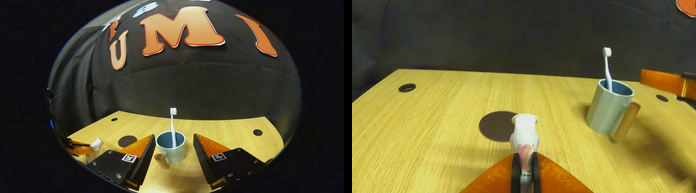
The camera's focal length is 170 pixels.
Need depth of the wooden handle at 626,121 from the camera.
A. 27 cm
B. 18 cm
C. 12 cm
D. 8 cm
A
From this vantage point, how far off is the point at 409,185?
A. 19 cm
B. 10 cm
C. 5 cm
A
What's the range from the camera to the wooden desktop at 399,142?
A. 49 cm
B. 26 cm
B
Can you tell how far the pale blue cup at 608,106 is from the camera?
A. 30 cm
B. 110 cm
C. 58 cm
D. 210 cm
A
